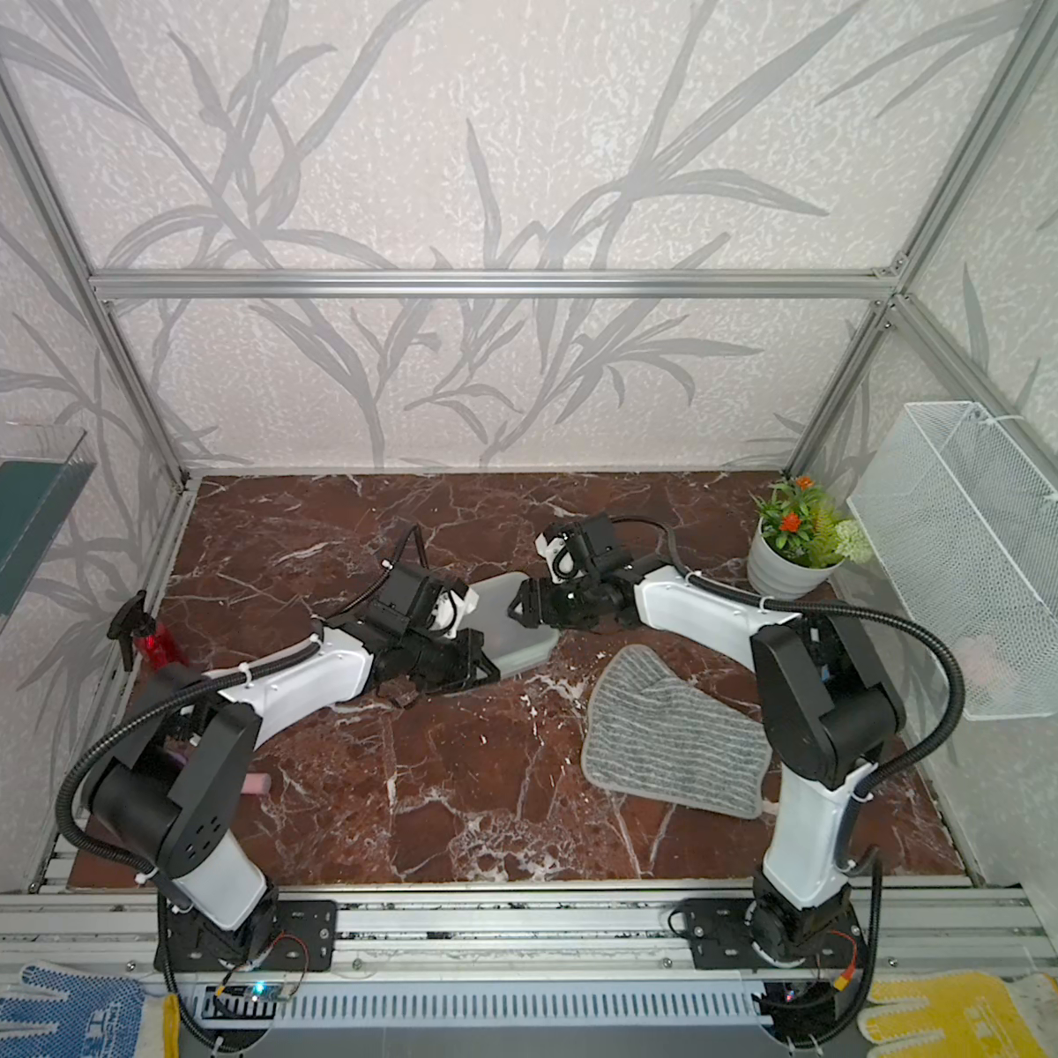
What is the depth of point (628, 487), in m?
1.212
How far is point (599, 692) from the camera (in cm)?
94.6
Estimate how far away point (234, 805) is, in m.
0.489
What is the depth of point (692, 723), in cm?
89.4
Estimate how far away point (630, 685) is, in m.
0.944
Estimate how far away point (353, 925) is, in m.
0.768
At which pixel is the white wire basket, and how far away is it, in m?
(1031, 612), 0.624 m
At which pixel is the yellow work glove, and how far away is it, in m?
(968, 1015), 0.698 m
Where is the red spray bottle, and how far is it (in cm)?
(134, 629), 85.7 cm
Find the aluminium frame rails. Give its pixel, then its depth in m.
(55, 949), 0.750 m
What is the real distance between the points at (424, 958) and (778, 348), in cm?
102.7
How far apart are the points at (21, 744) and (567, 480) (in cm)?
93.9
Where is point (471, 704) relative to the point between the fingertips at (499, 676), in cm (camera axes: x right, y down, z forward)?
-3.6, 5.6, 7.5
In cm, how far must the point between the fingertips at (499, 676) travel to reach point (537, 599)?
11.5
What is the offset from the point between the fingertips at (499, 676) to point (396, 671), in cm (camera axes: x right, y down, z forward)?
-12.2, -4.2, -16.1
